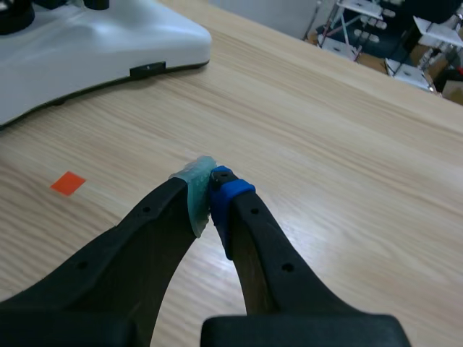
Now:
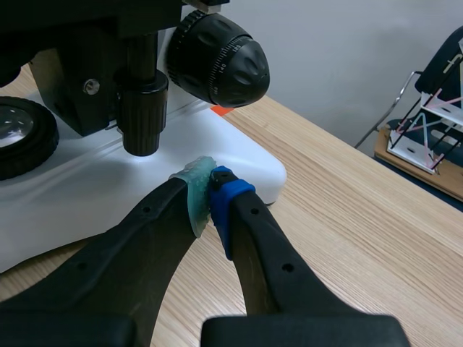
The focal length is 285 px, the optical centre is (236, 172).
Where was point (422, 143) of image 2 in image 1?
[344, 41]
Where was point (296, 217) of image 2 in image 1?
[226, 73]
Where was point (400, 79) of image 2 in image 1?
out of view
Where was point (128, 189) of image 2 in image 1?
[96, 46]
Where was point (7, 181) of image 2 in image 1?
[9, 35]
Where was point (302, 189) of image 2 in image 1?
[229, 56]
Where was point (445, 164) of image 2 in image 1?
[365, 56]
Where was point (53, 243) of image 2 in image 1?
[52, 92]
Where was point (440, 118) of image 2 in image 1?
[356, 15]
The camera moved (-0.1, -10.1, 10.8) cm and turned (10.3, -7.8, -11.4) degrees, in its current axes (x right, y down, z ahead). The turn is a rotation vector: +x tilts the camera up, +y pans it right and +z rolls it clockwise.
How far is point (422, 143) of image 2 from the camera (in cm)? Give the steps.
Same point in image 1: (344, 41)
Lens distortion: small
Corrected for the turn = (344, 41) rotated by (-10.3, 7.8, 11.4) degrees = (403, 119)
Shift in y = 119 − 143 = -24 px
Pixels from centre = 119 − 172 = -53 px
Depth = (focal length × move down − pixels from centre × move ahead) / shift = (285 × (-10.1) − (-53) × 10.8) / (-24) = (-2878.5 − (-572.4)) / (-24) = -2306.1 / (-24) = 96.1 cm
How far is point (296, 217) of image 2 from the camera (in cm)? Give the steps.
Same point in image 1: (226, 73)
Lens distortion: small
Corrected for the turn = (226, 73) rotated by (-10.3, 7.8, 11.4) degrees = (278, 131)
Shift in y = 131 − 217 = -86 px
Pixels from centre = 131 − 172 = -41 px
Depth = (focal length × move down − pixels from centre × move ahead) / shift = (285 × (-10.1) − (-41) × 10.8) / (-86) = (-2878.5 − (-442.8)) / (-86) = -2435.7 / (-86) = 28.3 cm
